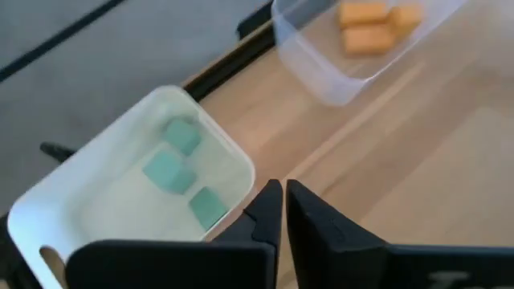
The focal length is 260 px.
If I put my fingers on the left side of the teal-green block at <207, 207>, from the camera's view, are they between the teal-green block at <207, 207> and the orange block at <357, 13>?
No
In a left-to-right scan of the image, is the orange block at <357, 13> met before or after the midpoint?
After
